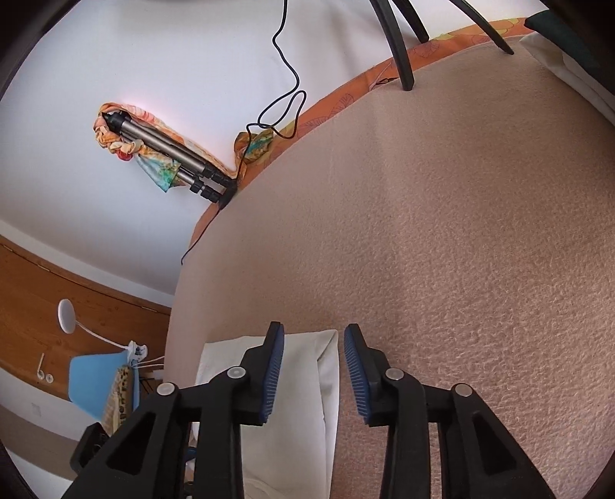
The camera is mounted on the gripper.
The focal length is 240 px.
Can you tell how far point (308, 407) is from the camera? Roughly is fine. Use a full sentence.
The z-distance from the camera to point (308, 407) is 13 cm.

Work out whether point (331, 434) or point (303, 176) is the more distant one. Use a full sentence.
Given point (331, 434) and point (303, 176), the farther one from the lens is point (303, 176).

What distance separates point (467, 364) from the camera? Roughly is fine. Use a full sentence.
The estimated depth of point (467, 364) from the camera is 9 cm.

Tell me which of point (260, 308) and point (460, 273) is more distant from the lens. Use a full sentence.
Measured from the camera, the farther of point (260, 308) and point (460, 273) is point (260, 308).

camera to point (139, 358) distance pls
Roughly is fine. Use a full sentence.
Seen from the camera, point (139, 358) lies at a depth of 64 cm.

